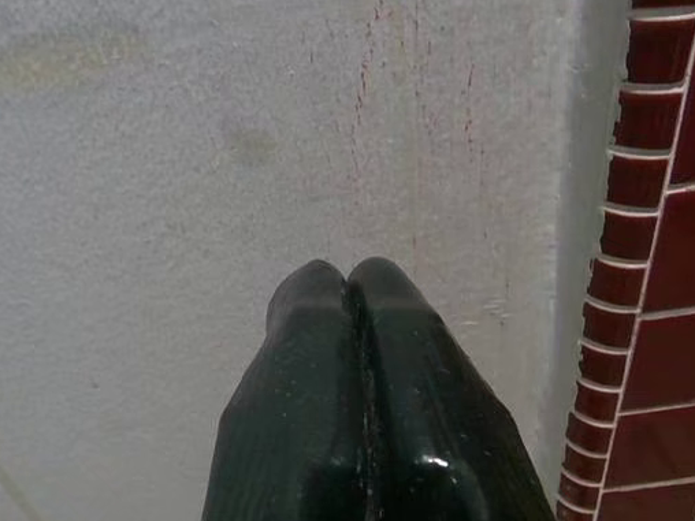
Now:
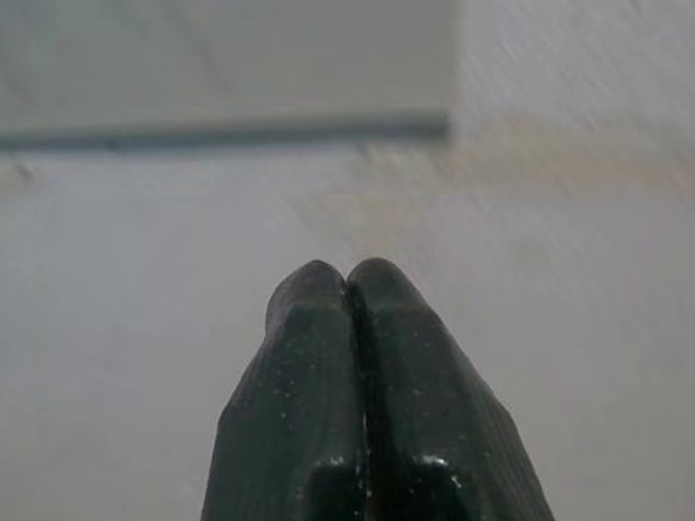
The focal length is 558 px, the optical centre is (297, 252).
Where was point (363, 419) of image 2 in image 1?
on the gripper
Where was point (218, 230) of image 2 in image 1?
out of view
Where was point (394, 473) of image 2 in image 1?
on the gripper
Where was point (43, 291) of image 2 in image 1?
out of view
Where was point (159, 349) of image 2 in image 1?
out of view
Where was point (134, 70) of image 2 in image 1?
out of view
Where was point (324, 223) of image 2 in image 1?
out of view
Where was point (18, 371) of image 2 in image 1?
out of view
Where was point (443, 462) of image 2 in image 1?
on the gripper
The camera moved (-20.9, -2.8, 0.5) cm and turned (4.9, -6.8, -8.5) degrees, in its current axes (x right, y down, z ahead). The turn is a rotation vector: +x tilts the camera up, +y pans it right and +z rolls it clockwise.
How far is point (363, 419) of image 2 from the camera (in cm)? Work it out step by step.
Match in image 1: it moves with the camera, so can't triangulate
Depth ≈ 6.5 cm
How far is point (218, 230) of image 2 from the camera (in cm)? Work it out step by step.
Match in image 1: out of view, so can't triangulate
Depth ≈ 26.5 cm
